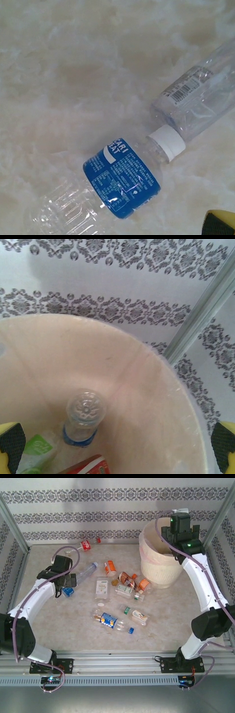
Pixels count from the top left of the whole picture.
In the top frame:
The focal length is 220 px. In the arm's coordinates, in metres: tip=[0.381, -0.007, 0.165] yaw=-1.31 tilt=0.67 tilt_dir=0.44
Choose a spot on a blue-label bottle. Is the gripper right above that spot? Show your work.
Blue-label bottle: pixel (122, 184)
Where the gripper would land: (108, 202)
Gap right in the picture ≈ 0.012 m
Gap up in the picture ≈ 0.014 m
Picture right, in the arm's axes = (cos(yaw), sin(yaw)) = (cos(-1.31), sin(-1.31)) = (0.258, -0.966)
Picture up, in the arm's axes = (-sin(yaw), cos(yaw)) = (0.966, 0.258)
Move = gap right × picture right + gap up × picture up = 0.012 × (0.258, -0.966) + 0.014 × (0.966, 0.258) = (0.017, -0.008) m
New position = tip + move = (0.381, -0.007) + (0.017, -0.008) = (0.398, -0.015) m
Length of the move = √(0.017² + (-0.008)²) = 0.019 m
Lined up (within 0.02 m)? 0.019 < 0.02, so yes
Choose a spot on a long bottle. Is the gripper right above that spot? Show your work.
Long bottle: pixel (219, 91)
Where the gripper would land: (108, 202)
Gap right in the picture ≈ 0.105 m
Gap up in the picture ≈ 0.100 m
Picture right, in the arm's axes = (cos(yaw), sin(yaw)) = (cos(-1.31), sin(-1.31)) = (0.258, -0.966)
Picture up, in the arm's axes = (-sin(yaw), cos(yaw)) = (0.966, 0.258)
Move = gap right × picture right + gap up × picture up = 0.105 × (0.258, -0.966) + 0.100 × (0.966, 0.258) = (0.124, -0.076) m
New position = tip + move = (0.381, -0.007) + (0.124, -0.076) = (0.505, -0.083) m
Length of the move = √(0.124² + (-0.076)²) = 0.145 m
Lined up (within 0.02 m)? 0.145 ≥ 0.02, so no
